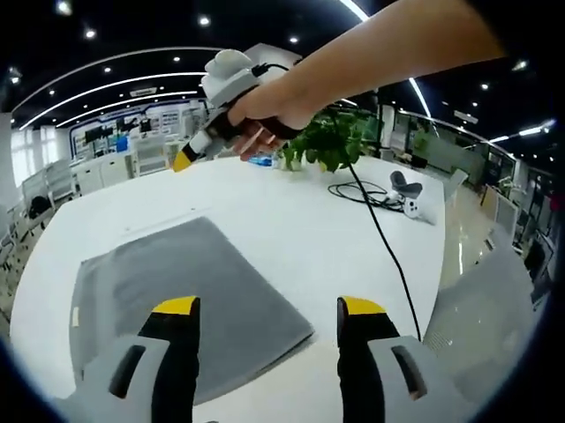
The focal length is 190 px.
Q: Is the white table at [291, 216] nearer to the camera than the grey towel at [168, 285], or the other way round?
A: The grey towel
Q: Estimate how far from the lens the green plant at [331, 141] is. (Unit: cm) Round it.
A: 65 cm
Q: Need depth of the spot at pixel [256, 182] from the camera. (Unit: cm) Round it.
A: 72 cm
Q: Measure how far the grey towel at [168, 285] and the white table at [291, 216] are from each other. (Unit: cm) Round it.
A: 34 cm
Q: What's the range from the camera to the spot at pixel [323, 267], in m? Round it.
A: 0.32 m
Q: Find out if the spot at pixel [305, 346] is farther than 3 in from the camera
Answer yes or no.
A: Yes
